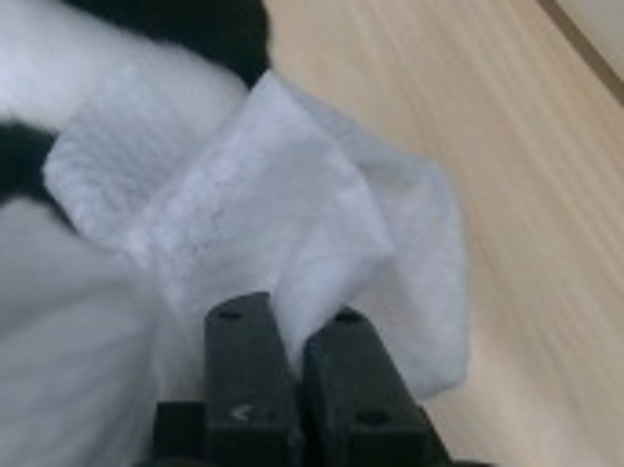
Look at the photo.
the spot at (x=34, y=85) z-depth (mm) = 130
est. distance the spot at (x=271, y=282) to the spot at (x=246, y=228) (mm) = 10
the spot at (x=246, y=228) z distance from camera (mm) = 121
measured depth of the spot at (x=271, y=282) (mm) = 117
distance camera to the spot at (x=622, y=49) (mm) = 263
distance camera to the spot at (x=611, y=337) (mm) = 247
depth at the spot at (x=538, y=166) (mm) = 265
viewer distance to the spot at (x=611, y=432) (mm) = 237
